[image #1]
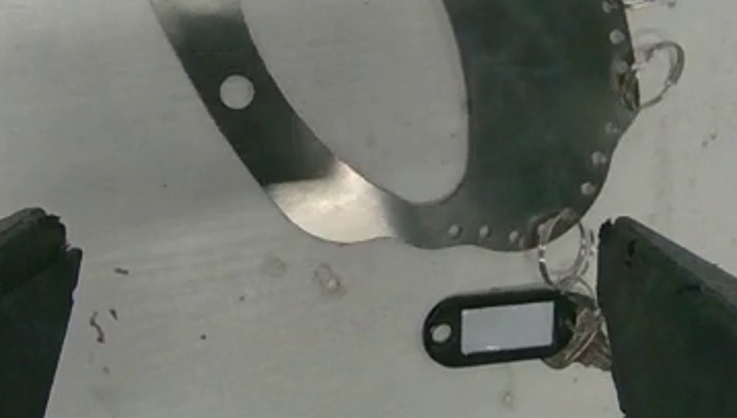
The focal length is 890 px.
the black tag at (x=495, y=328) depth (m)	0.27
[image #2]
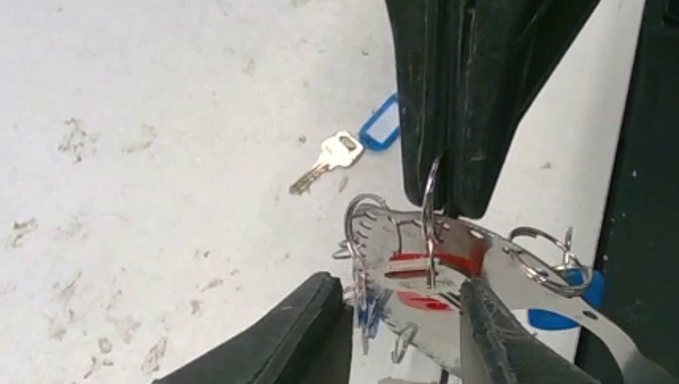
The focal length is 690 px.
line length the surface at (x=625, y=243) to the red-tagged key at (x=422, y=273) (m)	0.24
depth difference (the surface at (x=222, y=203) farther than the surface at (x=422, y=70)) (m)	0.29
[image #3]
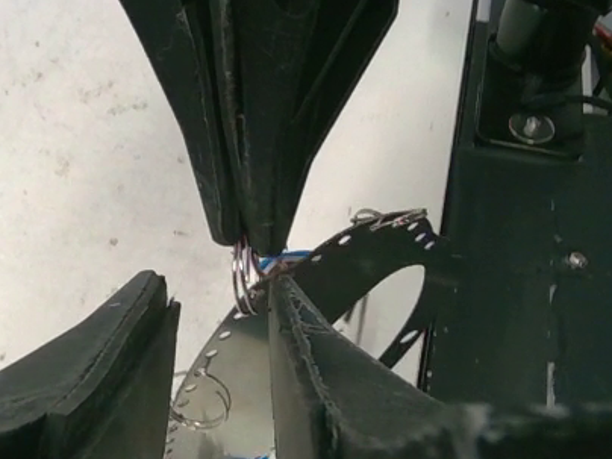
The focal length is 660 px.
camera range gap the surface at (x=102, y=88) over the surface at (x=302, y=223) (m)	0.07
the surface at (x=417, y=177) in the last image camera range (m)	0.44
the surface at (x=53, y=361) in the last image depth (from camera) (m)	0.09
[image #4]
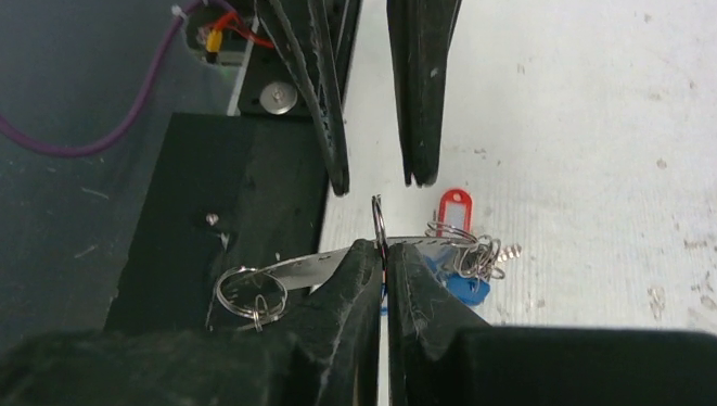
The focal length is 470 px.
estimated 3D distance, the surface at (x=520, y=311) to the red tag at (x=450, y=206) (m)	0.08
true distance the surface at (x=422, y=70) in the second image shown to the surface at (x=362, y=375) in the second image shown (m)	0.25
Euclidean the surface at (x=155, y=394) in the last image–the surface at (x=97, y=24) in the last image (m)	0.50
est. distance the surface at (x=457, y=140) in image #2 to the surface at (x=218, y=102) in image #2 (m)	0.35
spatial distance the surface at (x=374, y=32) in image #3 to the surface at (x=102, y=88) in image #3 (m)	0.36
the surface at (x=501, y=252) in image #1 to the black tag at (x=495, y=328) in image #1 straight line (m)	0.02
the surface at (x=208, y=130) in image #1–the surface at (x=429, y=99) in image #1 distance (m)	0.06
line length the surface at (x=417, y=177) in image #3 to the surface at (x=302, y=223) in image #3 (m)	0.09
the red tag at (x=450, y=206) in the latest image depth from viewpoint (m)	0.33
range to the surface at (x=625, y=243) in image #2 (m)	0.37
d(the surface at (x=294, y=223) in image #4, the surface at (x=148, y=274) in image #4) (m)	0.11
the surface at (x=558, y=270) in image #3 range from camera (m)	0.40
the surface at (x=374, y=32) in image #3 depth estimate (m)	0.17
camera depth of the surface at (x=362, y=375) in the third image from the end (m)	0.37
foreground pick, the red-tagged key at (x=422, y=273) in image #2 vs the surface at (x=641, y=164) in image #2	red-tagged key at (x=422, y=273) in image #2
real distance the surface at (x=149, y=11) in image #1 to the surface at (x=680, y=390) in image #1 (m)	0.16
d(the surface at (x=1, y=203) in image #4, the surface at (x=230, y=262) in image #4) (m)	0.19
